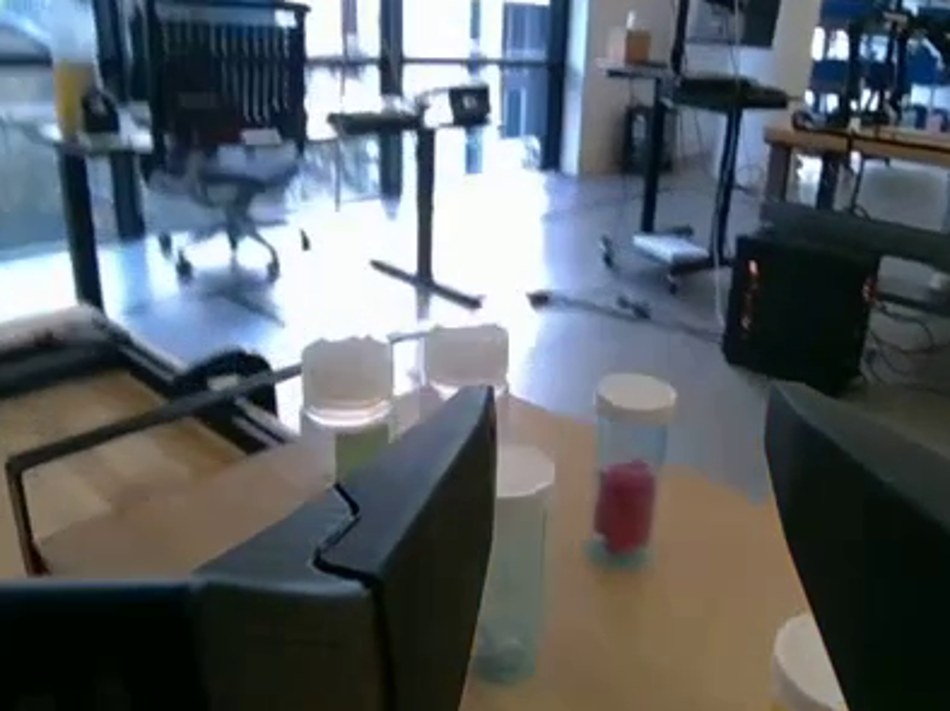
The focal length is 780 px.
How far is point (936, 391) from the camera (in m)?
2.75
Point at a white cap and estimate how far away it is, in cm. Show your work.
Pixel: (637, 398)
Opposite edges: (596, 398), (676, 398)
Size in pixels = 676 - 596 = 80 px
True size: about 2.6 cm
Depth = focal length * true size / size in pixels = 780 * 2.6 / 80 = 25.4 cm
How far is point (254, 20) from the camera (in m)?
2.22
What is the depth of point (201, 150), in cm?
221.3
